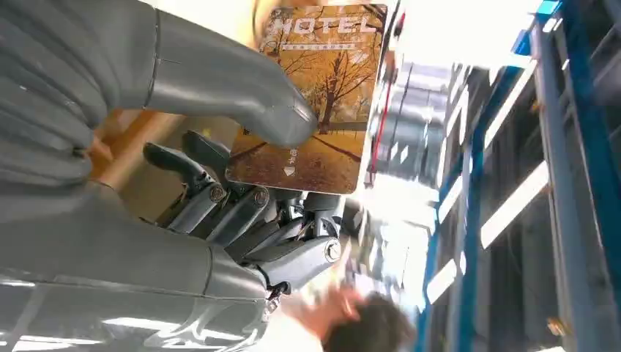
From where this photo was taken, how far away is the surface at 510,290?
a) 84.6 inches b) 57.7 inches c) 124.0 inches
c)
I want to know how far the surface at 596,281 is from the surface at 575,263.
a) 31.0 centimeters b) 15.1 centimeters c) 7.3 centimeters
b)
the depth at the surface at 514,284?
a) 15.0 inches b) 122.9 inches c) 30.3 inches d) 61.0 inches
b)
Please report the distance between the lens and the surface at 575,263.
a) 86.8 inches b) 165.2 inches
a)
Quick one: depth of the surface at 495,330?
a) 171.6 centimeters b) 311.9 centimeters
b)
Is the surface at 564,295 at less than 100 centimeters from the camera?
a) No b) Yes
a)
